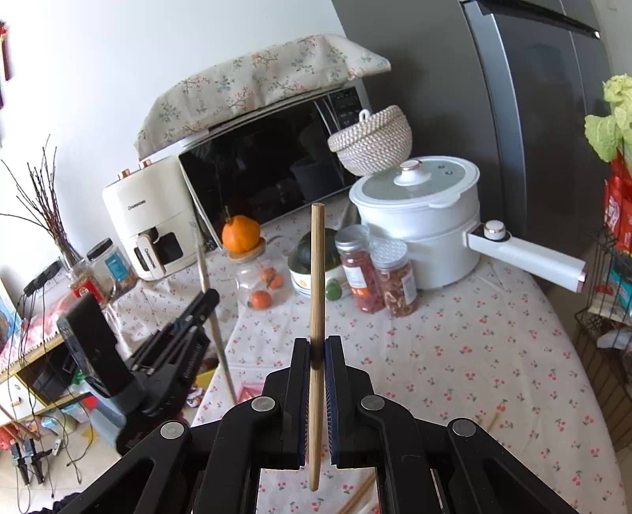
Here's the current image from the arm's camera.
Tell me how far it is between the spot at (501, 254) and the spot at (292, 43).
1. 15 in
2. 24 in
2. 24 in
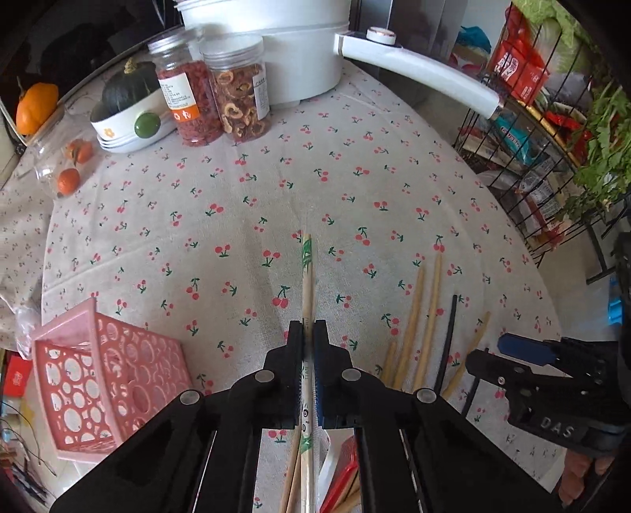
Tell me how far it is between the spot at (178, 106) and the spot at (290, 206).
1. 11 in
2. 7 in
2. 7 in
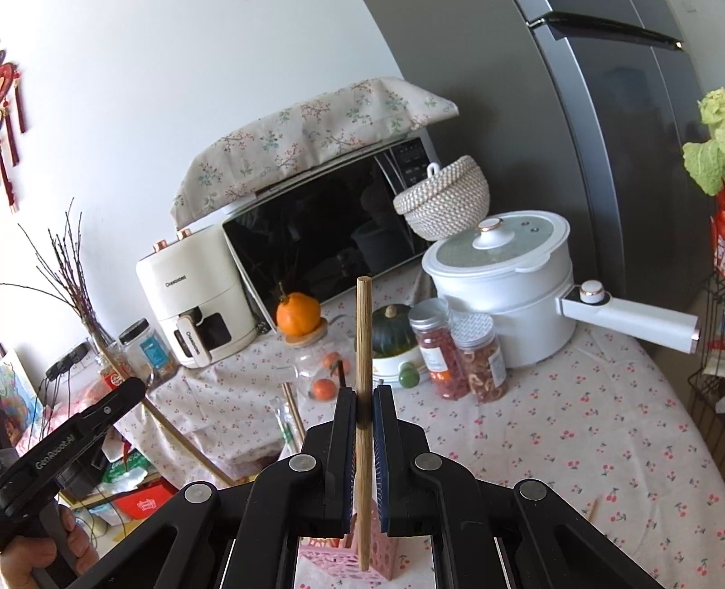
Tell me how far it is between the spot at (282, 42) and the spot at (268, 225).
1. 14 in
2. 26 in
2. 26 in
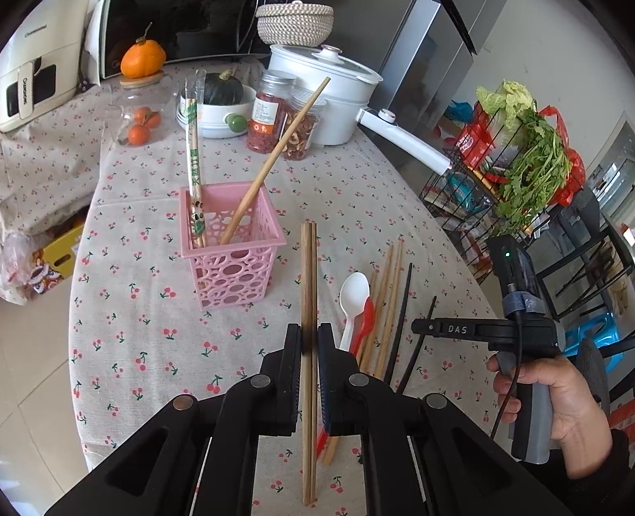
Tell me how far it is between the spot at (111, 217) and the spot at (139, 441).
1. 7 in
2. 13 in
2. 13 in
